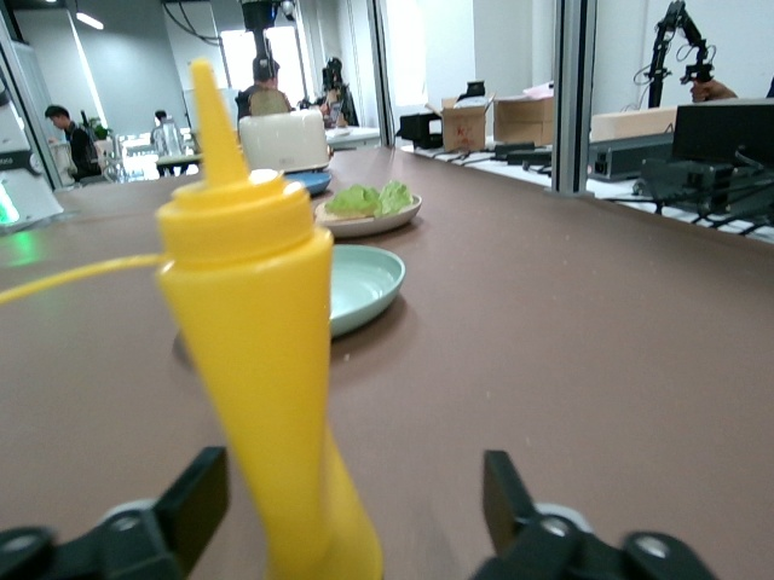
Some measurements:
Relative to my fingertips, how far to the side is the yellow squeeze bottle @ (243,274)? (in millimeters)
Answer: Something like 22 mm to the left.
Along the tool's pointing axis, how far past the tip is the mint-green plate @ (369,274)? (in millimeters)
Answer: Roughly 295 mm ahead of the tips.
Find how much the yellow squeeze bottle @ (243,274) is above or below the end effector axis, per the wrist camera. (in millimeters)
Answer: 70 mm up.
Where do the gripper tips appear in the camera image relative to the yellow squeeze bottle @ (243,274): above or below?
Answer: In the camera image, the gripper tips are below the yellow squeeze bottle @ (243,274).
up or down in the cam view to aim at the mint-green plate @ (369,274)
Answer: That's a move up.
